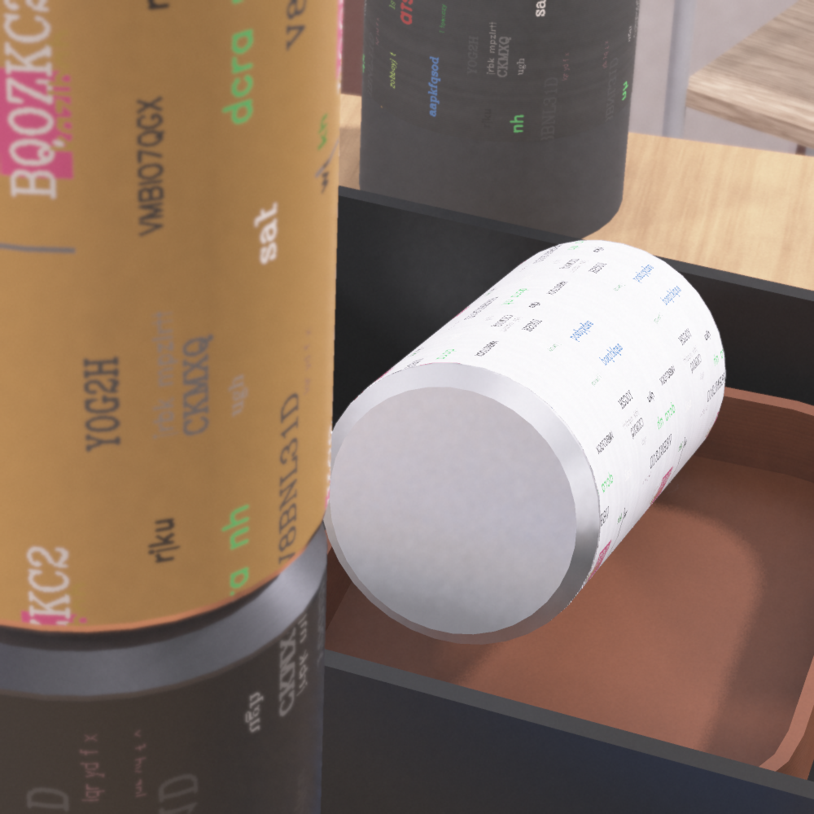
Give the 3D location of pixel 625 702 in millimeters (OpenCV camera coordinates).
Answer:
(53, 71, 696)

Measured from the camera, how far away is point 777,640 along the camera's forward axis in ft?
2.333

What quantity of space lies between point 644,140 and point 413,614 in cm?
37.9

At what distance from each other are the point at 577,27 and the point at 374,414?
0.927ft

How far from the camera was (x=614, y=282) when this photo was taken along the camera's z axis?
70.5 centimetres

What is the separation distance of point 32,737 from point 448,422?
268mm

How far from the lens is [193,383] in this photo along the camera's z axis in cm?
35.4

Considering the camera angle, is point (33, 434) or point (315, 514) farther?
point (315, 514)

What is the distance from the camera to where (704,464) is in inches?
29.99

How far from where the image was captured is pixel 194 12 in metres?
0.327

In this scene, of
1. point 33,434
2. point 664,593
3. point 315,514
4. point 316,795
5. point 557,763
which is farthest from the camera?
point 664,593

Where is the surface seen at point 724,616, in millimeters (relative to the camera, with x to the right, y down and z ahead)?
(79, 52, 718)

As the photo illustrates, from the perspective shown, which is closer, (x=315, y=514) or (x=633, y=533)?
(x=315, y=514)

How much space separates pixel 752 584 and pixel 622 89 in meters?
0.244

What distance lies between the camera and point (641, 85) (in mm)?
2696

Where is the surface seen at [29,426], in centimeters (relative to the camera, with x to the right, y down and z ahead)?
(-4.6, 0.2, 35.3)

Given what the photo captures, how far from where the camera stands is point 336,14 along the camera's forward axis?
0.351 metres

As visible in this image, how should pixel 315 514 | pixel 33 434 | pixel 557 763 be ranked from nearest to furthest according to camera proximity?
pixel 33 434 → pixel 315 514 → pixel 557 763

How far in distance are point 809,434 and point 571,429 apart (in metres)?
0.133

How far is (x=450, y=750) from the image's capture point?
24.56 inches

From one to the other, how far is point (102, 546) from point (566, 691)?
1.146ft

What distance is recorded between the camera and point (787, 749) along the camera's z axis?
0.653m
